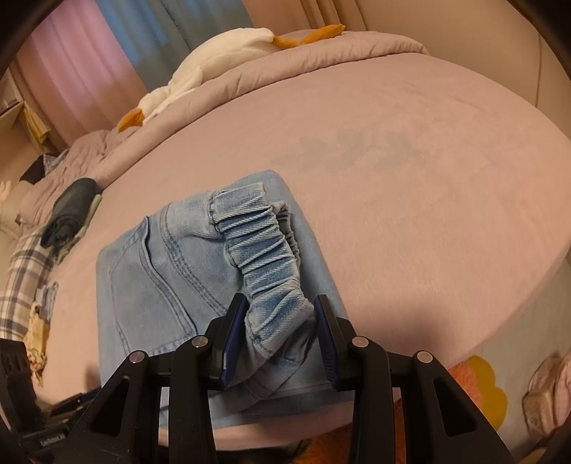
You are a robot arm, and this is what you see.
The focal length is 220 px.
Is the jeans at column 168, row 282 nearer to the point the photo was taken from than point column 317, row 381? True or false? false
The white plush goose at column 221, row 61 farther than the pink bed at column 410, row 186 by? 37.4 cm
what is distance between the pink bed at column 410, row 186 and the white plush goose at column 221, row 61 75.5 cm
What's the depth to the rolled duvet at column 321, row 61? 45.1 cm
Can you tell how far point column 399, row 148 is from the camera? 18.6 cm
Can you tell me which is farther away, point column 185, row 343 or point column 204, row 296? point column 204, row 296
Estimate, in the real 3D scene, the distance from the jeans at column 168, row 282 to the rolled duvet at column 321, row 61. 65.2 cm
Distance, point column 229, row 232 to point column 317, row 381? 9.1 cm
